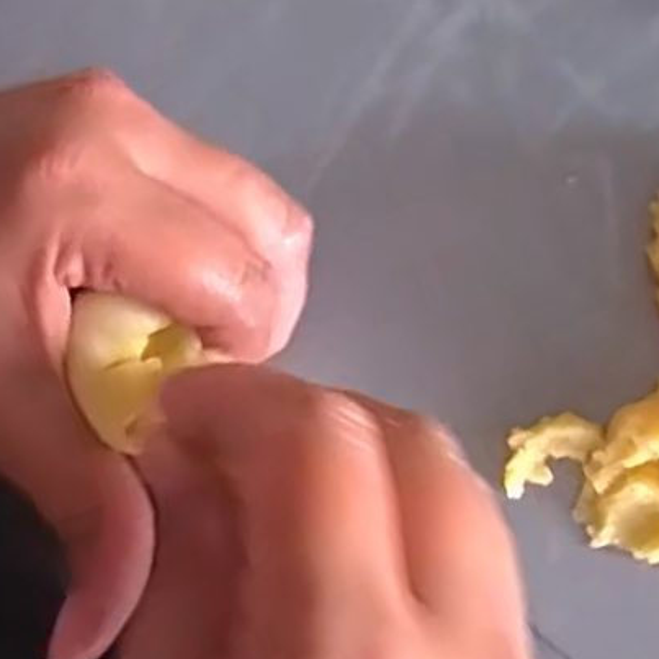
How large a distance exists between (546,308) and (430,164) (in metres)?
0.054

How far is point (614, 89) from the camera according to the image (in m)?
0.301

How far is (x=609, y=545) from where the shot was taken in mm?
271

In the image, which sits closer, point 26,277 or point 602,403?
point 26,277

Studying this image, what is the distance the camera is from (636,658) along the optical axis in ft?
0.873

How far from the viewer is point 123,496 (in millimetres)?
249

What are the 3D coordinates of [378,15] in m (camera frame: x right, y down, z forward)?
(0.015, -0.096, 0.312)

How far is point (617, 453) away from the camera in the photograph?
26.6 centimetres

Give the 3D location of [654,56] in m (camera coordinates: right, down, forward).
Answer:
(0.098, -0.083, 0.302)

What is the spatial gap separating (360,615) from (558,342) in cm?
14.3

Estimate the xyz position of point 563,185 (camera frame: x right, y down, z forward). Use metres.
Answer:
(0.068, -0.042, 0.296)

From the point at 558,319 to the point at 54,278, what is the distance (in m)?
0.138

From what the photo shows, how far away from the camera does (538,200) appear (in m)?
0.296

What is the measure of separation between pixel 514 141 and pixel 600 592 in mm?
128

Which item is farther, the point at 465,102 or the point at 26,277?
the point at 465,102

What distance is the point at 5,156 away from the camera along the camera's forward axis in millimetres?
228

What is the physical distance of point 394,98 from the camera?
1.009 feet

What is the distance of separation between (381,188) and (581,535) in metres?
0.111

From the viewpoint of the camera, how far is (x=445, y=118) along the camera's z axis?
30.5 cm

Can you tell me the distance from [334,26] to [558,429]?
0.451 feet
